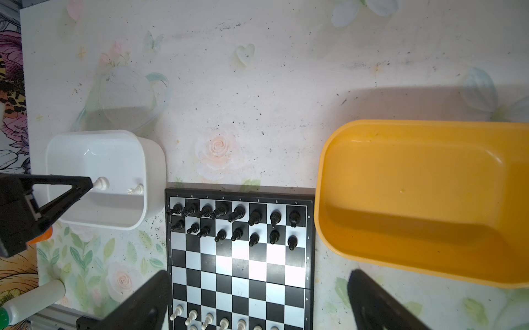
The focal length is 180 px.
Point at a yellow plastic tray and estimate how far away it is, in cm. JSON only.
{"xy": [423, 188], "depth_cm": 26.3}
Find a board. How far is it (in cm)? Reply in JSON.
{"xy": [235, 281], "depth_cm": 33.1}
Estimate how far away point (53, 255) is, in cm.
48.0
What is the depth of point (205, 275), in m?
0.347
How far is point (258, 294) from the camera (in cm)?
32.2
